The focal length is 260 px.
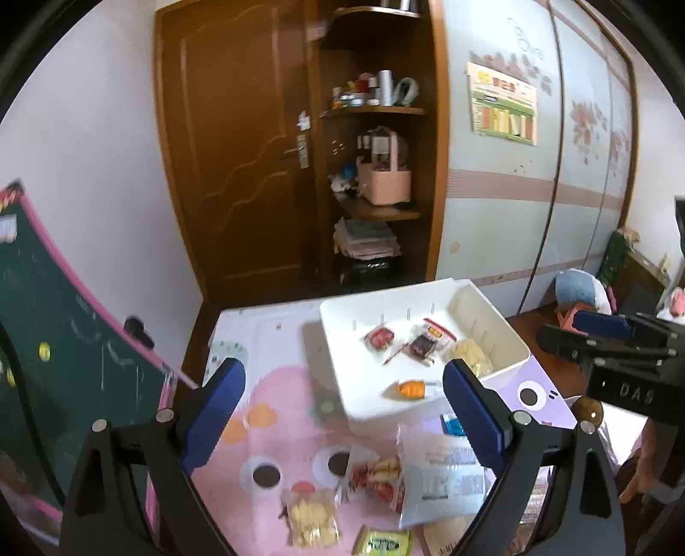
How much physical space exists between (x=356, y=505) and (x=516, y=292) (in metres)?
1.50

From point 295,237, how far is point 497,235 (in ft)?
3.72

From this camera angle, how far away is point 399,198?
1043 millimetres

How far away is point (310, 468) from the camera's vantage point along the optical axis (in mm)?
312

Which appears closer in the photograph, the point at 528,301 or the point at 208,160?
the point at 208,160

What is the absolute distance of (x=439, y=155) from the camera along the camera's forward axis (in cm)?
79.1

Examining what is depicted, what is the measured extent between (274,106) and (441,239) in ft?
3.54

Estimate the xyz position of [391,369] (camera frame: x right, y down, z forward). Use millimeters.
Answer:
(91, 144, 454)

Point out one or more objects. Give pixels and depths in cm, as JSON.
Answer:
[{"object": "brown door", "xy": [240, 149], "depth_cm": 121.0}, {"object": "pink box", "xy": [385, 183], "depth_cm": 99.6}, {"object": "white bin", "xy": [342, 324], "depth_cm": 52.1}, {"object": "large white-blue packet", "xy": [441, 475], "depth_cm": 23.9}, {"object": "pink cartoon table", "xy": [274, 410], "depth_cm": 39.5}]

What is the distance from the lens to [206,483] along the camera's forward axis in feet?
0.91

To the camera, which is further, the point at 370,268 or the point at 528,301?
the point at 528,301

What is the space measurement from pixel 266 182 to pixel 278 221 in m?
0.25

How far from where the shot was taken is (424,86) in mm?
697

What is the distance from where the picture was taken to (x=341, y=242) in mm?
1340

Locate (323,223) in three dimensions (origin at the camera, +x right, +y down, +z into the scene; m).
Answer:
(-0.101, -0.392, 1.527)

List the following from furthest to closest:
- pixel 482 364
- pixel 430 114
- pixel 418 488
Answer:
1. pixel 430 114
2. pixel 482 364
3. pixel 418 488

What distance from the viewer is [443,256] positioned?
1068mm

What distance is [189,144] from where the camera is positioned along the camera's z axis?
43.87 inches
